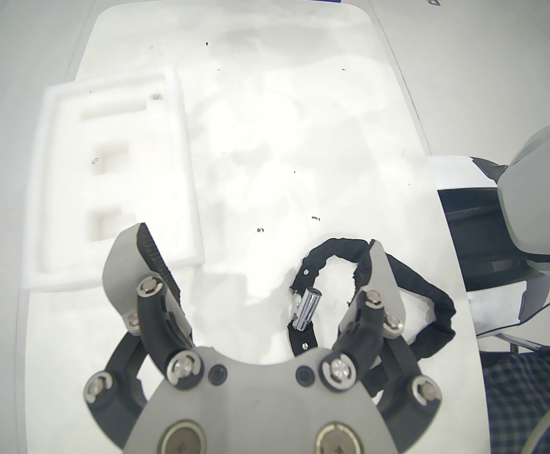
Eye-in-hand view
point column 175, row 201 distance to camera = 254mm
line length point column 68, row 179 to point column 252, row 164 = 244mm
point column 221, row 292 depth estimate = 259mm
more distant: point column 462, row 35 or point column 252, row 164 = point column 462, row 35
Euclidean distance point column 283, row 359 to point column 175, row 201 = 235mm
